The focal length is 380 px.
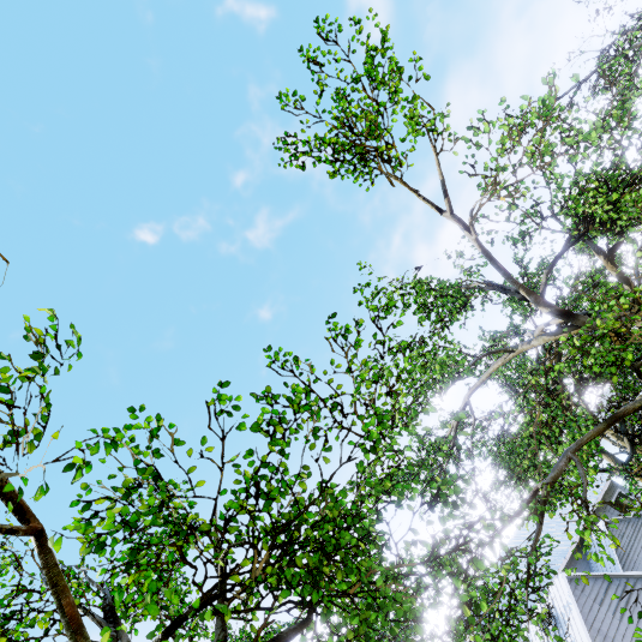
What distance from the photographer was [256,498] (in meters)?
4.89

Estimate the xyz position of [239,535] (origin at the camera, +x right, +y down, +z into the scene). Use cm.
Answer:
(-110, 292, 510)

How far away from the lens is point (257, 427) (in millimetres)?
4983

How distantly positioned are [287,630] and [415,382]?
727 centimetres

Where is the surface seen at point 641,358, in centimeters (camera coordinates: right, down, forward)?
(607, 73, 729)

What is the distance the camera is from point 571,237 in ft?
33.3

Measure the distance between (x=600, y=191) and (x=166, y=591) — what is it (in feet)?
39.6

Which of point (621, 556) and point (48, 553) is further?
point (621, 556)

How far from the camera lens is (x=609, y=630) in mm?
15667

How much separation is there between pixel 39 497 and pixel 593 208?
37.9 feet

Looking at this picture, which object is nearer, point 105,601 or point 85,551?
point 85,551

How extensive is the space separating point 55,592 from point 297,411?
400cm

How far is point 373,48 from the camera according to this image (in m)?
8.78

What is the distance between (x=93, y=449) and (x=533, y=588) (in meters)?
9.56

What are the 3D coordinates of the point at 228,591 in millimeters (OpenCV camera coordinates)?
(-1221, 3589, 4966)

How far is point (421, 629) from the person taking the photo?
4237 mm

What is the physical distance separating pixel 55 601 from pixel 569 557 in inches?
1193

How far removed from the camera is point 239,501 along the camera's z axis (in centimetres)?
499

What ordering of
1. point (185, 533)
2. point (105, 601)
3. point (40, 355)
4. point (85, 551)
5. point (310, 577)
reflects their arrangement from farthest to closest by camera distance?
point (105, 601) > point (310, 577) > point (185, 533) > point (40, 355) > point (85, 551)

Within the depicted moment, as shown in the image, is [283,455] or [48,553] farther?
[48,553]

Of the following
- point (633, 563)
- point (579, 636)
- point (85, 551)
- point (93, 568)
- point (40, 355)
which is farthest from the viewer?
point (633, 563)

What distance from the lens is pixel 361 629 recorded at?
4371 mm

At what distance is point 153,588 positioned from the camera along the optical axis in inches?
141
